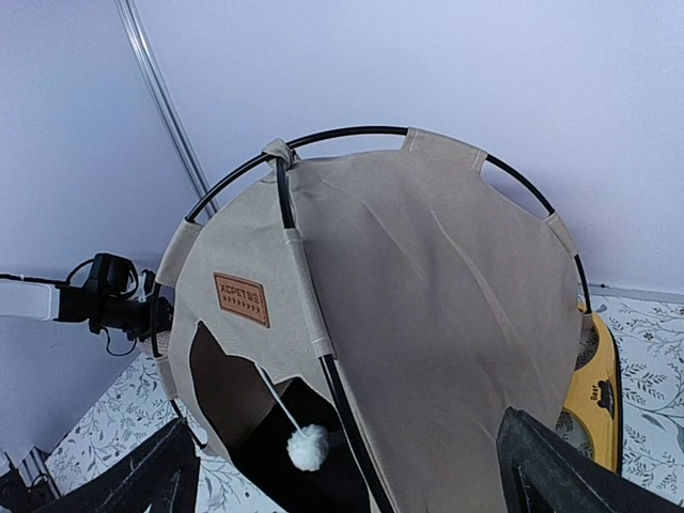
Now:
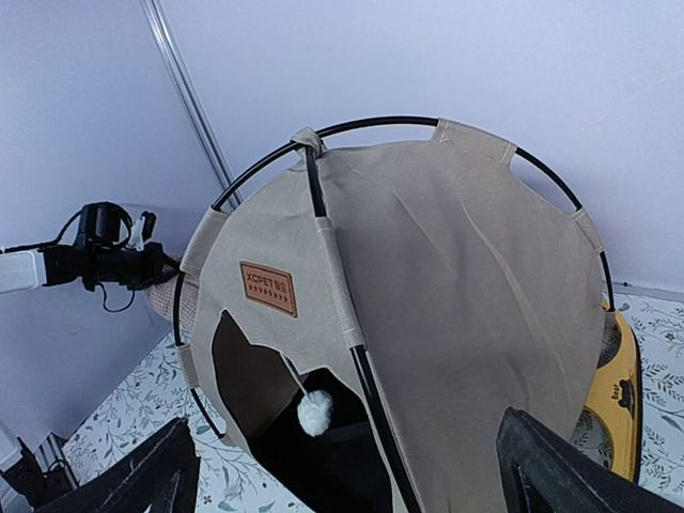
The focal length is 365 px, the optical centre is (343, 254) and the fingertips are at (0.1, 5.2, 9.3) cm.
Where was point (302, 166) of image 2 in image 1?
[273, 177]
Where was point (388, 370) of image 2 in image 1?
[358, 378]
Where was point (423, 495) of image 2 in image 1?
[398, 499]
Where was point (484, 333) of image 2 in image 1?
[457, 339]
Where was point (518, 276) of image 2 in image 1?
[490, 281]
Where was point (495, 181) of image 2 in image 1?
[465, 188]
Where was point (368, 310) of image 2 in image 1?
[337, 319]
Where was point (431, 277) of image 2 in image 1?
[401, 284]
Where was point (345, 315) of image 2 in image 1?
[314, 325]
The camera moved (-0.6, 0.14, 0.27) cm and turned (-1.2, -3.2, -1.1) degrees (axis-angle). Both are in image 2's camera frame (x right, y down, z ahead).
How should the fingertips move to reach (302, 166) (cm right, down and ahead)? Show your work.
In image 1: (273, 177)
Lens distortion: small
Corrected for the turn = (273, 177) rotated by (1.2, 3.2, 1.1) degrees = (295, 169)
Shift in x = 295 − 302 = -7 px, too small to triangulate
Depth ≈ 25.6 cm
Right of the camera = (x − centre x) × depth / focal length = (302 − 343) × 25.6 / 365 = -2.9 cm
Down from the camera = (y − centre y) × depth / focal length = (166 − 254) × 25.6 / 365 = -6.2 cm
From the fingertips = (right, down, depth) − fingertips = (-2.9, -6.2, 25.6) − (0.1, 5.2, 9.3) = (-3.0, -11.4, 16.3) cm
Between the fingers? no
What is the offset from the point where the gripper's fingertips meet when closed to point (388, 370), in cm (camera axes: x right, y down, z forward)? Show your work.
In image 1: (358, 378)
Lens distortion: too large to triangulate
Depth ≈ 17.2 cm
Right of the camera ≈ 2.2 cm
Down from the camera ≈ 5.7 cm
From the fingertips = (right, down, depth) − fingertips = (2.2, 5.7, 17.2) − (0.1, 5.2, 9.3) = (2.1, 0.5, 7.9) cm
Between the fingers? no
